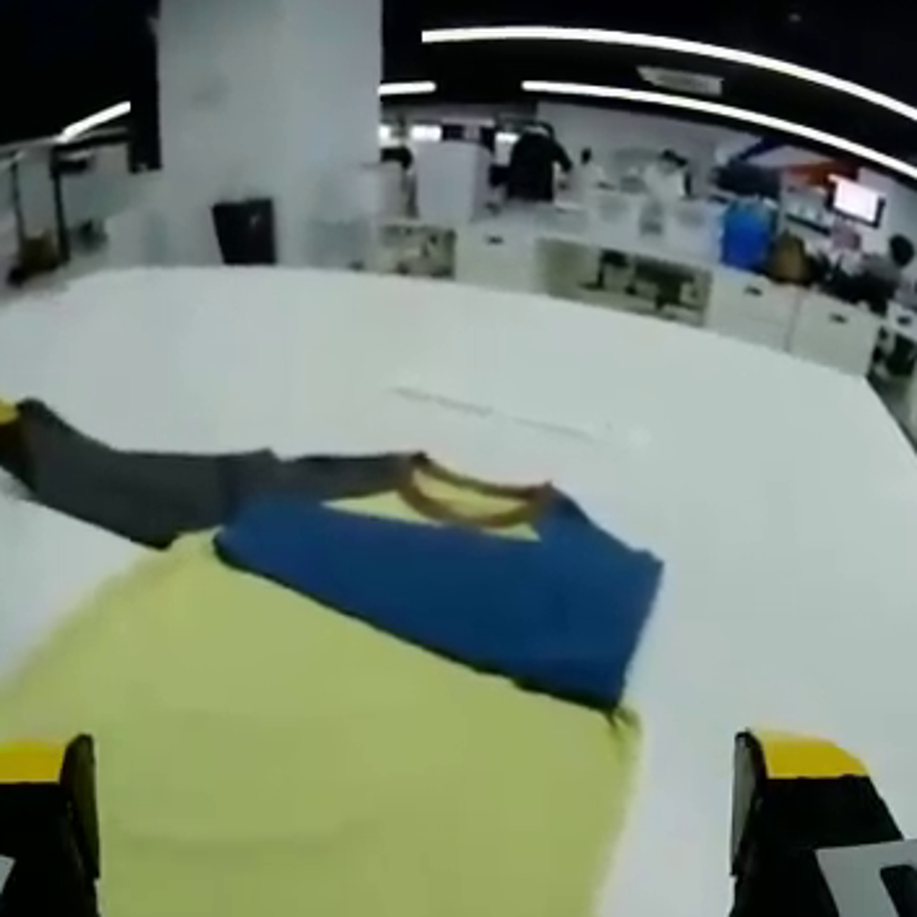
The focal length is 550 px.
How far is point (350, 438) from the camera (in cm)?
55.7
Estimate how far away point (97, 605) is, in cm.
34.0
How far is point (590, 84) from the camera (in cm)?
525.4
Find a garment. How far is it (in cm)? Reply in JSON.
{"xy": [360, 829], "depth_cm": 22.8}
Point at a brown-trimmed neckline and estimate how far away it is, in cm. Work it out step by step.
Pixel: (530, 498)
Endpoints: (398, 479), (540, 515)
Apparent span = √((540 - 398)² + (515 - 479)²) = 146 px
Real span ≈ 12.4 cm
Depth = focal length · real span / apparent span = 550 · 12.4 / 146 = 46.7 cm
